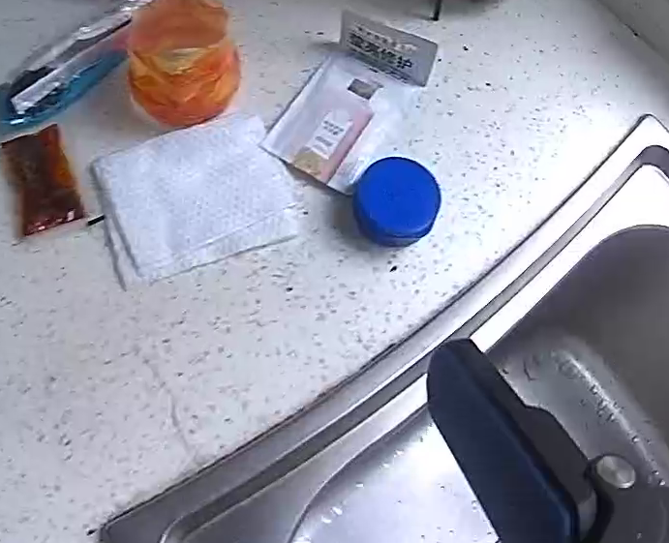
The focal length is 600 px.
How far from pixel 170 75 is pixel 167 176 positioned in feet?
0.18

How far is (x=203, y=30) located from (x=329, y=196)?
4.37 inches

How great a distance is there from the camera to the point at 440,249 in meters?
0.31

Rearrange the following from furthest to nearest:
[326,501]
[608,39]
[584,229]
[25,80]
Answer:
[608,39]
[584,229]
[25,80]
[326,501]

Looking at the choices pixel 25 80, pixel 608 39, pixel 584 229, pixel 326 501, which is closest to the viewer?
pixel 326 501

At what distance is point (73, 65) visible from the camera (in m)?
0.31

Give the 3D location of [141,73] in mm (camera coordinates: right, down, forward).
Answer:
(-100, -105, 288)

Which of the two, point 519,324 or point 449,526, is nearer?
point 449,526

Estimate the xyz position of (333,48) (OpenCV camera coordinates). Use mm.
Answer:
(3, -140, 359)

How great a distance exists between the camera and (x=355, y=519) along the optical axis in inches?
10.34

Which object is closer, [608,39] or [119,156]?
[119,156]

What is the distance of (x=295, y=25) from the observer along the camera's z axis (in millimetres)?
365

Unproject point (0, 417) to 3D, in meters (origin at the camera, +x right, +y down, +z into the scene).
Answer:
(-0.157, 0.078, 0.250)

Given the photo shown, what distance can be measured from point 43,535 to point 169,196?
0.614 feet

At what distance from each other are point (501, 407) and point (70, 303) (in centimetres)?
24.2

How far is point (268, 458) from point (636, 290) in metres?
0.30

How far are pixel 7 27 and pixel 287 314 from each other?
0.28 meters

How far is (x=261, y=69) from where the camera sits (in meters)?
0.35

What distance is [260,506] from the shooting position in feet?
0.84

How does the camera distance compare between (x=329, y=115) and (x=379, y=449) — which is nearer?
(x=379, y=449)

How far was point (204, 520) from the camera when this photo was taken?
249 mm

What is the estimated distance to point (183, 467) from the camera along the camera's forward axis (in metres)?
0.26

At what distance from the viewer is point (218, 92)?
304 mm
